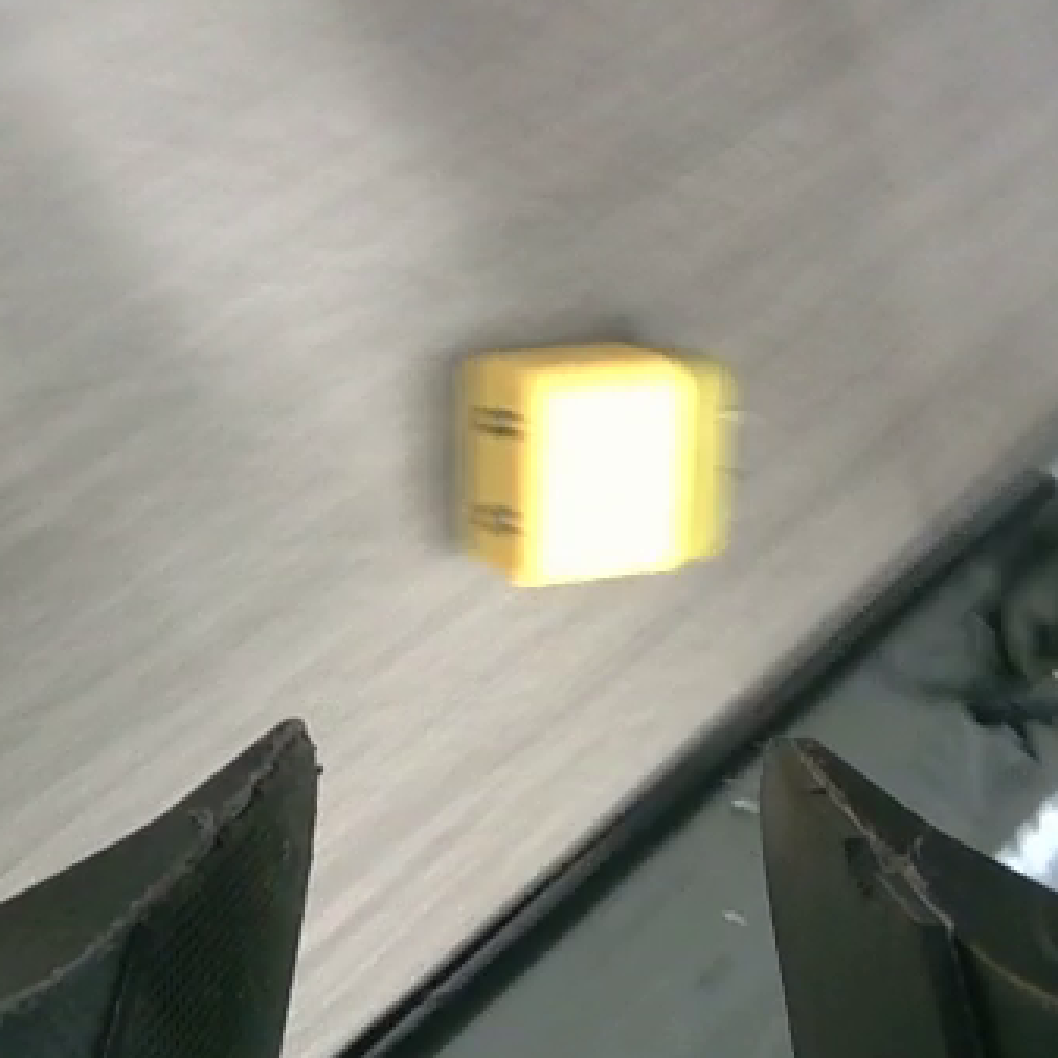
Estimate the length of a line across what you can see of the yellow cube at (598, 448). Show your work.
Real span ≈ 4.2 cm
Endpoints: (598, 346), (598, 579)
Span in the image = 579 - 346 = 233 px
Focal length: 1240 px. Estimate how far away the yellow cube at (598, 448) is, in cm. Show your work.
Depth = focal length · real span / span in the image = 1240 · 4.2 / 233 = 22.4 cm
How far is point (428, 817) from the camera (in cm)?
25.5
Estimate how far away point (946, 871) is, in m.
0.100
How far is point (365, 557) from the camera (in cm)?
22.9
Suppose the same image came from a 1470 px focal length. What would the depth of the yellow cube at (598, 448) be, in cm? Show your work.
Depth = focal length · real span / span in the image = 1470 · 4.2 / 233 = 26.5 cm
